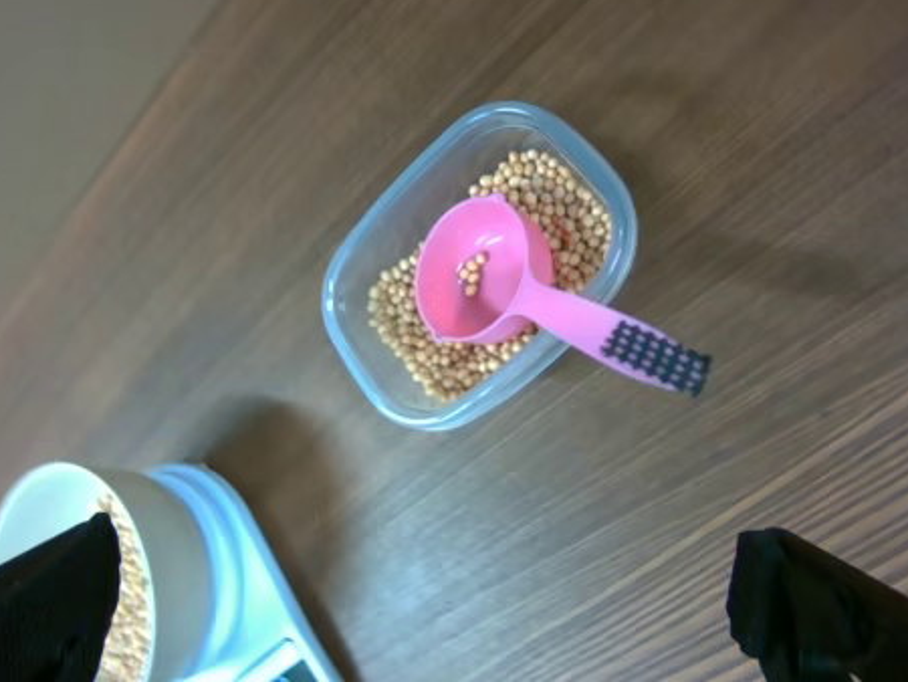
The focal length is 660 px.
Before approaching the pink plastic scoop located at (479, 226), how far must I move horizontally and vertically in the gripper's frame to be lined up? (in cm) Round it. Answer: right: 2, down: 3
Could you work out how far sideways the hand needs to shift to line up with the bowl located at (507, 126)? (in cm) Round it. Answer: right: 3
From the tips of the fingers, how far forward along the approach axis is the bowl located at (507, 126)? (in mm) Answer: 258
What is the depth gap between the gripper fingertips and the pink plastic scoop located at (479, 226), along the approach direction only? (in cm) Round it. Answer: 26
